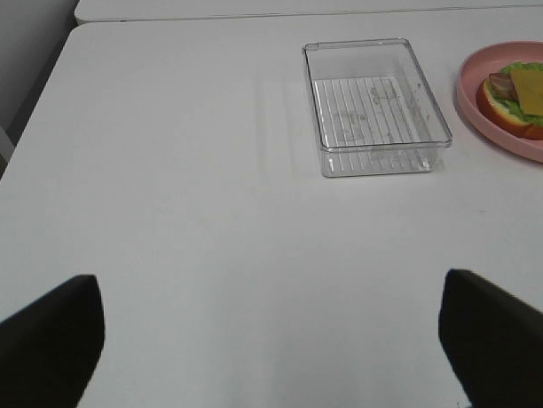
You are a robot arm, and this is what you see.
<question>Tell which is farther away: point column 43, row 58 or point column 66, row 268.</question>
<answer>point column 43, row 58</answer>
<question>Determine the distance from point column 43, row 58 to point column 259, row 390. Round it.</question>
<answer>23 inches</answer>
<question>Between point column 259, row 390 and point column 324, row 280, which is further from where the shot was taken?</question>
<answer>point column 324, row 280</answer>
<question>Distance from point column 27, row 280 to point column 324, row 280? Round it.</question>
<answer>10 inches</answer>
